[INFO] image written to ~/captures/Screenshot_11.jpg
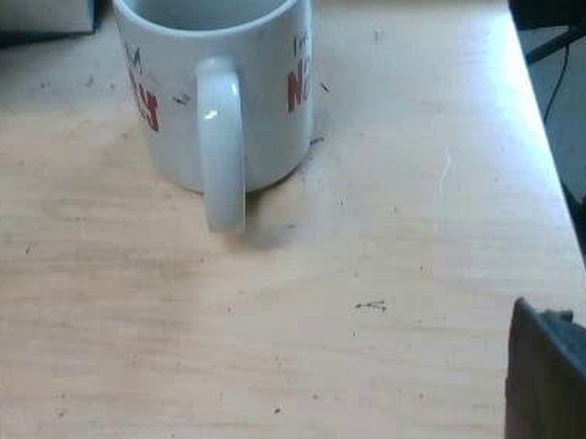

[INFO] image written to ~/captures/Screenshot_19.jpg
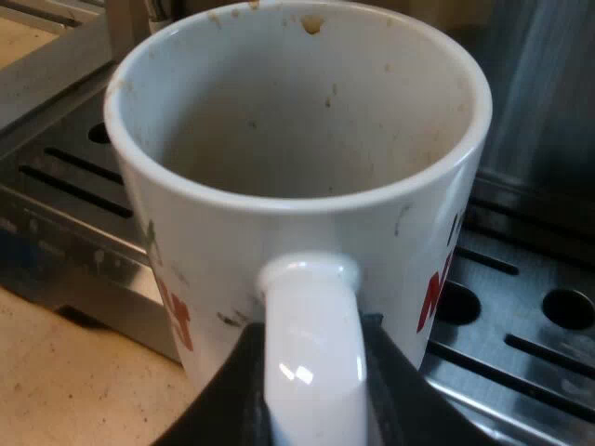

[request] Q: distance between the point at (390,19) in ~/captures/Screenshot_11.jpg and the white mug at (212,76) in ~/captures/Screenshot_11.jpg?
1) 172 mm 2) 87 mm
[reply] 1) 172 mm
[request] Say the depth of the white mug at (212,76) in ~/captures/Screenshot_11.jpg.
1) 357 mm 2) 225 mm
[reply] 1) 357 mm
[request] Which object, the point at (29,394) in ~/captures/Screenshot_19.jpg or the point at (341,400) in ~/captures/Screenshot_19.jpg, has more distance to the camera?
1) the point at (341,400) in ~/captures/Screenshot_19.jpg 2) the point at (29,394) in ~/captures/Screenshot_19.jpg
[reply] 2) the point at (29,394) in ~/captures/Screenshot_19.jpg
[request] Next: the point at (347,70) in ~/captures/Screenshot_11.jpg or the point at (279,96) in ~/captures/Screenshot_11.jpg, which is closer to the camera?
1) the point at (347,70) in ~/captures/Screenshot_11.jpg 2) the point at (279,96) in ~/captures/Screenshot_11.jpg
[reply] 2) the point at (279,96) in ~/captures/Screenshot_11.jpg
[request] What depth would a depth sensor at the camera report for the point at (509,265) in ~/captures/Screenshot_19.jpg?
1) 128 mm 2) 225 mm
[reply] 2) 225 mm
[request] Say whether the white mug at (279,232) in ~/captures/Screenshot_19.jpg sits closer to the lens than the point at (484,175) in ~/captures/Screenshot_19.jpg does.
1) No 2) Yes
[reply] 2) Yes
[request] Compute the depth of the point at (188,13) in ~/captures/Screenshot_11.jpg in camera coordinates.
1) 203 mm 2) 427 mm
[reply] 2) 427 mm
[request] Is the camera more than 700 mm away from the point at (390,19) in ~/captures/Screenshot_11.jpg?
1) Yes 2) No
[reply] 2) No
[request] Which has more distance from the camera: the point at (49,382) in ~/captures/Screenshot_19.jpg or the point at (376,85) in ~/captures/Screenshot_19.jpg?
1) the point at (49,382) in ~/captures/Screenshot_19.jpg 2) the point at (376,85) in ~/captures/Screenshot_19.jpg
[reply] 1) the point at (49,382) in ~/captures/Screenshot_19.jpg
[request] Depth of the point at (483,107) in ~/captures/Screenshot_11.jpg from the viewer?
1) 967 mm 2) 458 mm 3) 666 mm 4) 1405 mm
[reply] 2) 458 mm
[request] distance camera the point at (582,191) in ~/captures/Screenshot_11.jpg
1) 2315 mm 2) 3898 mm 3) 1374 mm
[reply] 3) 1374 mm
